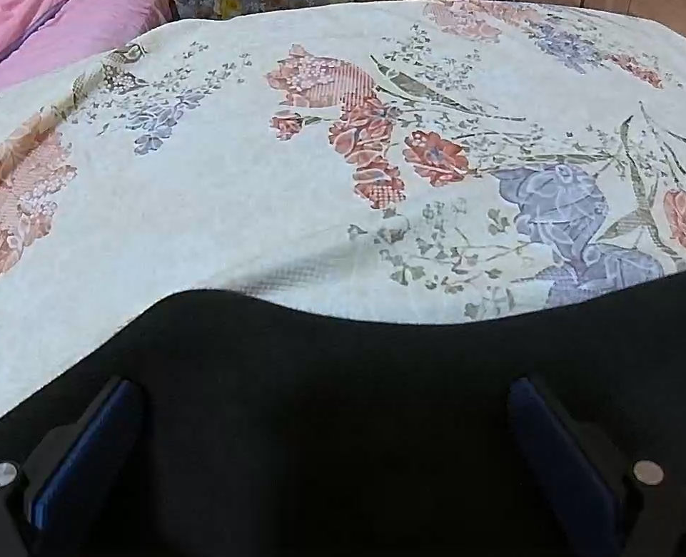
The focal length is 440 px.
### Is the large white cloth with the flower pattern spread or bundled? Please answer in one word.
Spread

### Distance of pixel <138, 34> relative to the bedspread @ <256, 160>?
30 inches

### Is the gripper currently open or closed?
The gripper is open.

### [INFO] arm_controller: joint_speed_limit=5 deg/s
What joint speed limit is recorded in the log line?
The recorded joint speed limit is 5 deg/s.

### What is the true 3D distance from pixel <245, 317> to pixel <381, 250>?
2 inches

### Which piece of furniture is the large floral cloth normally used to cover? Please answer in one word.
Bed

### Who's farther from the camera here, the bedspread @ <256, 160> or pixel <245, 317>?
the bedspread @ <256, 160>

